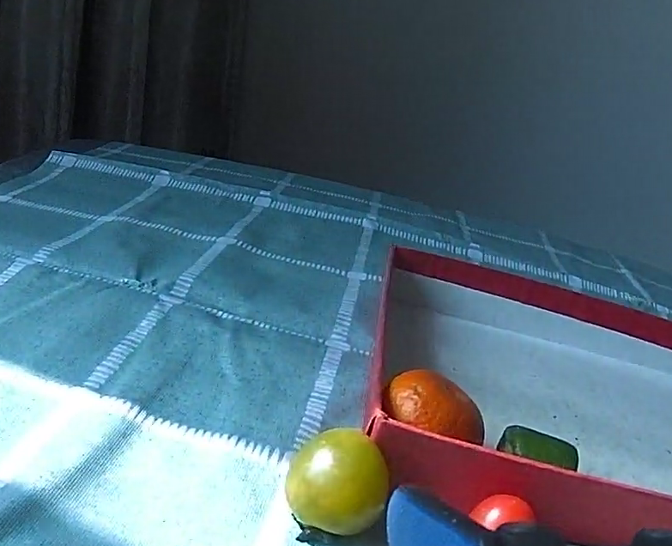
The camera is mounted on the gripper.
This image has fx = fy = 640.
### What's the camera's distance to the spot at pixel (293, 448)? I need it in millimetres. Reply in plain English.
241 millimeters.

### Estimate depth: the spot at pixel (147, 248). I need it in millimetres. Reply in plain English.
391 millimeters.

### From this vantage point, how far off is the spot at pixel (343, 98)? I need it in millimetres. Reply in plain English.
Its depth is about 1267 millimeters.

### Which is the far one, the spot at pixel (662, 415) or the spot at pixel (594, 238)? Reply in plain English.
Probably the spot at pixel (594, 238).

